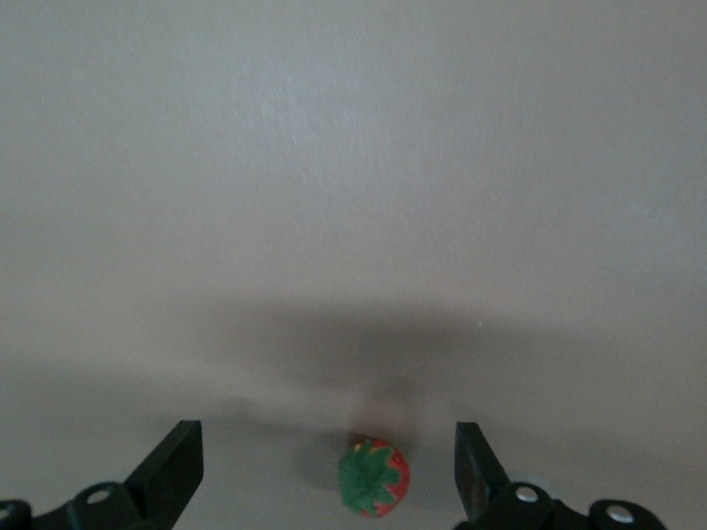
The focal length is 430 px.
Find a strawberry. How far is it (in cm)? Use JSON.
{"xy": [373, 472], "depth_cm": 17.7}
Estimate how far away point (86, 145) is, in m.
0.183
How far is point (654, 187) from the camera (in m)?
0.183
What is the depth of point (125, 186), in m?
0.185
